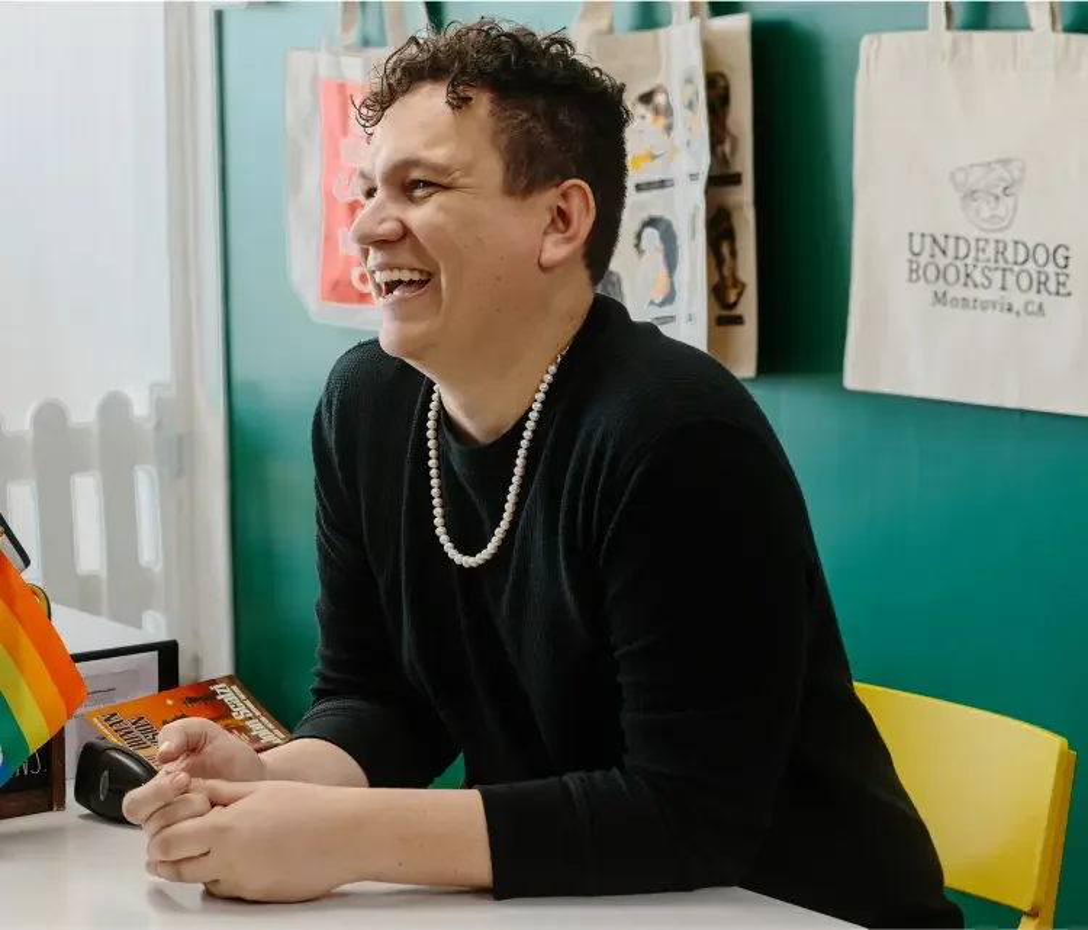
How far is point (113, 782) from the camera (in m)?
1.812
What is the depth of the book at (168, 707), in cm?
213.5
